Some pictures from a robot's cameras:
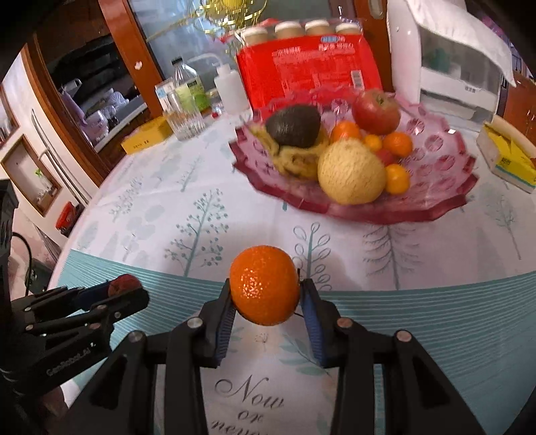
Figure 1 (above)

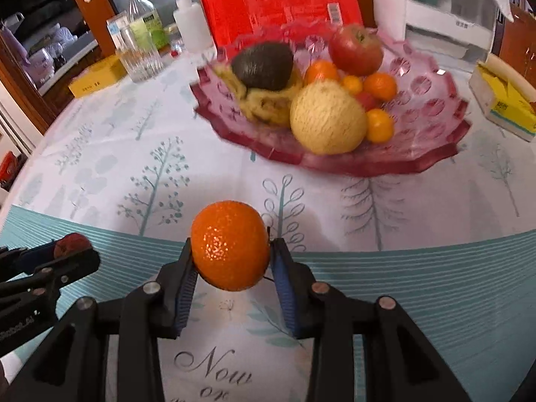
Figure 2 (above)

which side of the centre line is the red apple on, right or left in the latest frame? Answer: Right
